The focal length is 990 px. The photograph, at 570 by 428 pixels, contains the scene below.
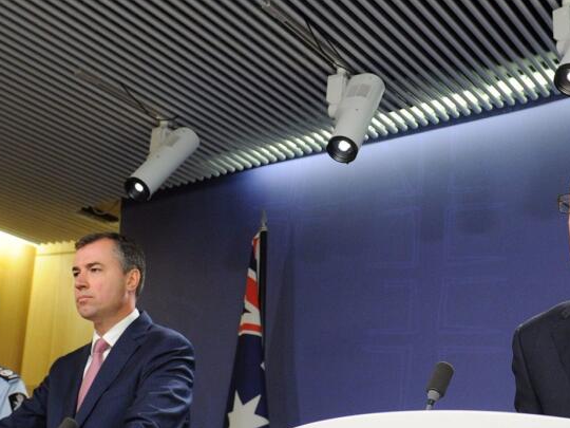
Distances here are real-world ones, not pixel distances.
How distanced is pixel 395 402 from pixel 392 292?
0.54m

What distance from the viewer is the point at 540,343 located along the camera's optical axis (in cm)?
224

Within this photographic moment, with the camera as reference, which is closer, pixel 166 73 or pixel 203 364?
pixel 166 73

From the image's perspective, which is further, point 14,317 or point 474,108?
point 14,317

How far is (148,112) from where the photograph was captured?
502 cm

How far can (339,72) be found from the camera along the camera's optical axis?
4440mm

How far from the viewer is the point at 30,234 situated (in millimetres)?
7010

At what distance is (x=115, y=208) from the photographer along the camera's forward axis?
6.55m

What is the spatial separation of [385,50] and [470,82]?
52 centimetres

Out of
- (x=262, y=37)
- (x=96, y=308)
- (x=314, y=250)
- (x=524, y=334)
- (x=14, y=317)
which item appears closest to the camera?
(x=524, y=334)

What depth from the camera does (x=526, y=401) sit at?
7.41 feet

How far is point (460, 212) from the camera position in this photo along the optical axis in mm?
4824

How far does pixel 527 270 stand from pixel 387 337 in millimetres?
760

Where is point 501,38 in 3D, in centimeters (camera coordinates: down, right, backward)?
(-74, 92, -425)

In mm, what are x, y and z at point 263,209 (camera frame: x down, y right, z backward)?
(-22, -122, -5601)

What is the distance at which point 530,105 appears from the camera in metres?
4.78

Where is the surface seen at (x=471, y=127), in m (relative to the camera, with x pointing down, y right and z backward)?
(-0.43, 0.92, -4.96)

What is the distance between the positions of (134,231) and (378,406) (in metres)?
2.17

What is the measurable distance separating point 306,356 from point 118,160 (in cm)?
157

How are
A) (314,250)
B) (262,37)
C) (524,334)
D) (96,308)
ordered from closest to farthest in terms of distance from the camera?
(524,334) → (96,308) → (262,37) → (314,250)

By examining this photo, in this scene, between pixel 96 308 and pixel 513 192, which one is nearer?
pixel 96 308

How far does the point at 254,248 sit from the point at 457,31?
5.42 feet

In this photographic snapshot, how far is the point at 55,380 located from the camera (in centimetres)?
318
